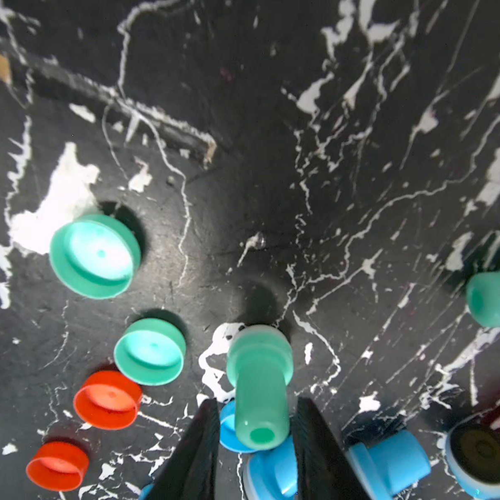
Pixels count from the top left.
The direction the red cap at (106, 405) must move sideways to be horizontally centred in the image is right.
direction to move the larger-looking cap at (94, 255) to reach the blue stamp at (391, 461), left or right: right
The way the red cap at (106, 405) must go, vertically in the frame, to land at the larger-looking cap at (94, 255) is up.
The vertical direction in the picture that takes the blue stamp at (391, 461) to the larger-looking cap at (94, 255) is up.
